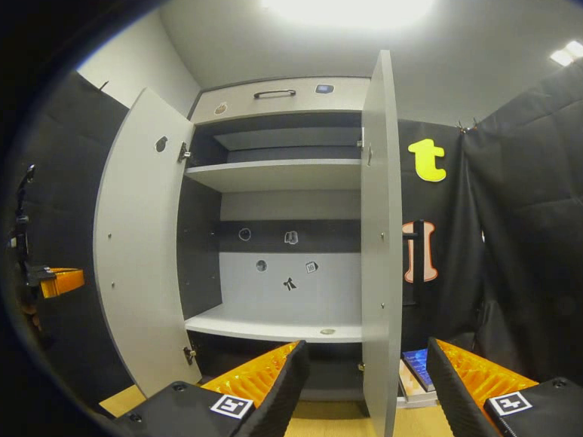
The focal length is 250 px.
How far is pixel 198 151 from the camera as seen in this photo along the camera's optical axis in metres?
0.637

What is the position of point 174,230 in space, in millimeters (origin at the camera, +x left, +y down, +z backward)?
(298, 24, -562)

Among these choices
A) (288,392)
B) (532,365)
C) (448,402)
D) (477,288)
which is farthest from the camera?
(477,288)

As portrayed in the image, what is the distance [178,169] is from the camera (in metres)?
0.560

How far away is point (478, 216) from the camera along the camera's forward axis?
90.4 centimetres

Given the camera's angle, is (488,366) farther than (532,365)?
No

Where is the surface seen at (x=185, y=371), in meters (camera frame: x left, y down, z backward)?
(0.318, 0.413, -0.468)

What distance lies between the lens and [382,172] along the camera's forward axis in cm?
28.3

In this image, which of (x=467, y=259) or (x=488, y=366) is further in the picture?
(x=467, y=259)

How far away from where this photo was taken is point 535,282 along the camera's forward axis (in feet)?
1.631

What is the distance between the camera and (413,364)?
1.904 ft

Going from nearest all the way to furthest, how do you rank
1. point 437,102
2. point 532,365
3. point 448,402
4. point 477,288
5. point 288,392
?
point 448,402 → point 288,392 → point 532,365 → point 477,288 → point 437,102

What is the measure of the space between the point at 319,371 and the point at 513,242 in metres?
0.897

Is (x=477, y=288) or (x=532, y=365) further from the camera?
(x=477, y=288)

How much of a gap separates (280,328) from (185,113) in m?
0.687

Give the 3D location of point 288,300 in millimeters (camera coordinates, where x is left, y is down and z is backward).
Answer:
(21, 299, -758)

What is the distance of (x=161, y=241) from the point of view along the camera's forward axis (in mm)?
508

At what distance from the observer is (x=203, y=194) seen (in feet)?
2.315

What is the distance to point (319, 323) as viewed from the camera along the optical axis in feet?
1.972

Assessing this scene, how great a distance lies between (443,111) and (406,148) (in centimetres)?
40.6

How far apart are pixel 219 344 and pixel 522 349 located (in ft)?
3.653

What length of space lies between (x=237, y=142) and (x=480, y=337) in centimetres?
136.8

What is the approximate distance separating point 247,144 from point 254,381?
0.777 meters
